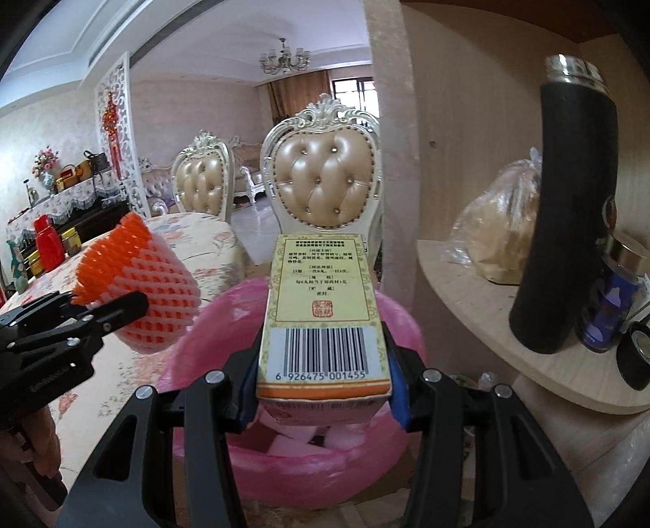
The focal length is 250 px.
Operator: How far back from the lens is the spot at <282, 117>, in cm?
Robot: around 495.9 centimetres
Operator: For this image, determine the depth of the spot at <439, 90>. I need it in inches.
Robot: around 9.1 inches
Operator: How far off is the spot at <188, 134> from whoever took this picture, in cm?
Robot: around 327.6 centimetres
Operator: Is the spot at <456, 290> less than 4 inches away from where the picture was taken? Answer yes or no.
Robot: no
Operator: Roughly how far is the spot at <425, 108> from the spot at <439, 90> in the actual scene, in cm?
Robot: around 3.3 centimetres
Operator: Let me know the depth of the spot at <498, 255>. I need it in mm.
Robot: around 214 millimetres
